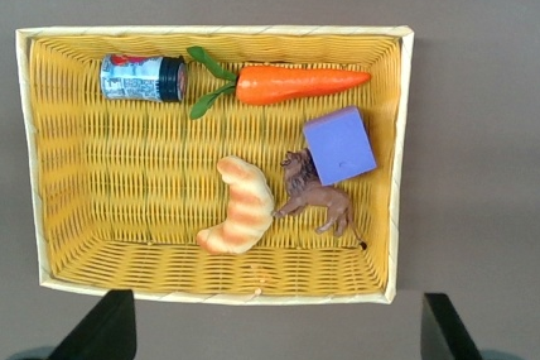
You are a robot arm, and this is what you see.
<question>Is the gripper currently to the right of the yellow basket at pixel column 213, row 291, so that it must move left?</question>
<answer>yes</answer>
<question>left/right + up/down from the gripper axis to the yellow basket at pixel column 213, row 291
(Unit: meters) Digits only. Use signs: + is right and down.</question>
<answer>-0.097, 0.162</answer>
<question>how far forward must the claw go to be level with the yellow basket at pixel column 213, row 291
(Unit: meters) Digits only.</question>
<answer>0.351</answer>
